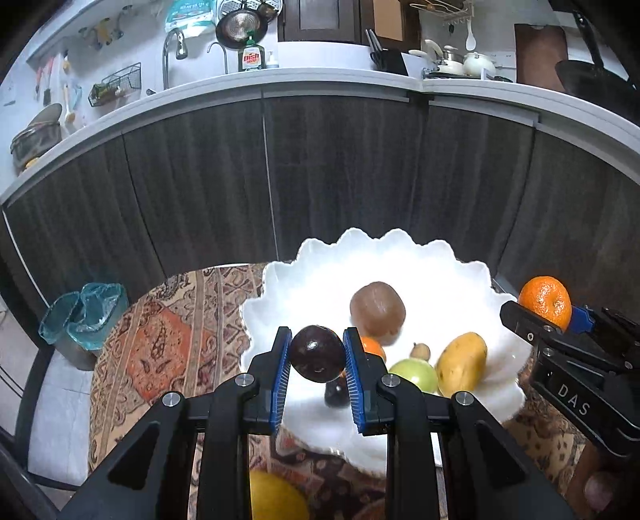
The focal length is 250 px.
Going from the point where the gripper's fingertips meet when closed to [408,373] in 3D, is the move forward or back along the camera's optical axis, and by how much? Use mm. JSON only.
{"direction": "forward", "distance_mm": 46}

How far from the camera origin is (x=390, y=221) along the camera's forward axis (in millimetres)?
768

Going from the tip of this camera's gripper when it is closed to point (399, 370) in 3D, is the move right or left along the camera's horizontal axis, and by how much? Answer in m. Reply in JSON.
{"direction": "right", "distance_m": 0.067}

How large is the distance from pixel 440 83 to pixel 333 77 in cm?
26.7

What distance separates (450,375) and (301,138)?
23.54 inches

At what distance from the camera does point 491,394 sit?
162 millimetres

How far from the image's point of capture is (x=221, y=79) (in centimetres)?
41.1

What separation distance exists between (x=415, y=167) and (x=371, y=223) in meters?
0.231

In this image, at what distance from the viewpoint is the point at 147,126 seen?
440 millimetres

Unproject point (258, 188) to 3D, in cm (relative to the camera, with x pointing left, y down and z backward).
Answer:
(15.9, -22.5, -62.4)

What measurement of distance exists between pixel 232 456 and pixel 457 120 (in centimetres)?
65.5

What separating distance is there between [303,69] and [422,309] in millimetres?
569

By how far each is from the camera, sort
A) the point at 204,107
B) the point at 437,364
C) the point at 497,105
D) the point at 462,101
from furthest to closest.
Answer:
the point at 204,107
the point at 462,101
the point at 497,105
the point at 437,364

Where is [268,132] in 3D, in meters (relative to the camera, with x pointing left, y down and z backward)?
(0.122, -0.348, -0.537)

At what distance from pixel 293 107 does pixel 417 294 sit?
0.518 m

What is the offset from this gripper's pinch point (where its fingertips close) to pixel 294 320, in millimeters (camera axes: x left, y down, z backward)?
(25, 18, -132)

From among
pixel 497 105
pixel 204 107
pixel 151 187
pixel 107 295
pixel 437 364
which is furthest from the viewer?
pixel 107 295

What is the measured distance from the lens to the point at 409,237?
1.015ft

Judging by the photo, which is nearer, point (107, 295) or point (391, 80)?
point (391, 80)

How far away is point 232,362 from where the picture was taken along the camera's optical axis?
0.239 m

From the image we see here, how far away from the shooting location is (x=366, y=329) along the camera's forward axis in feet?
0.776

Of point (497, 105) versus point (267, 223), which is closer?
point (497, 105)

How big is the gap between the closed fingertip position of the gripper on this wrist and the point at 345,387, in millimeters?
93

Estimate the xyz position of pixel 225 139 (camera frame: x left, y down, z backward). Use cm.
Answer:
(23.2, -33.2, -52.3)

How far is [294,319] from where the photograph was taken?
10.40 inches

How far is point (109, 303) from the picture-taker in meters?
0.642

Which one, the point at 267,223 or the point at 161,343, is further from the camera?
the point at 267,223
